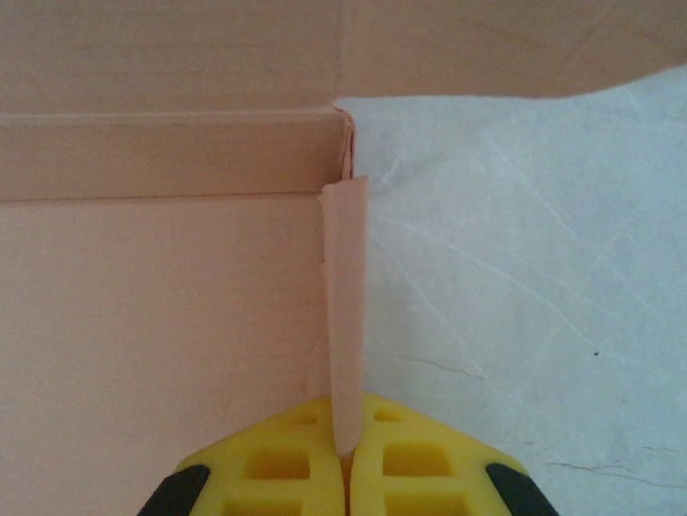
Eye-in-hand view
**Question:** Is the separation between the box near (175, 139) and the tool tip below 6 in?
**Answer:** Yes

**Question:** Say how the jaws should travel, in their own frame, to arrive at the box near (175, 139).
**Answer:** Left: 1.5 in; up: 2.2 in; forward: 1.1 in

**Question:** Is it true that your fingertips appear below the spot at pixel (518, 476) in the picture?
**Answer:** No

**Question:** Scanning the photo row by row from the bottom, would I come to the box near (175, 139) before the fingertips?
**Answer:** No

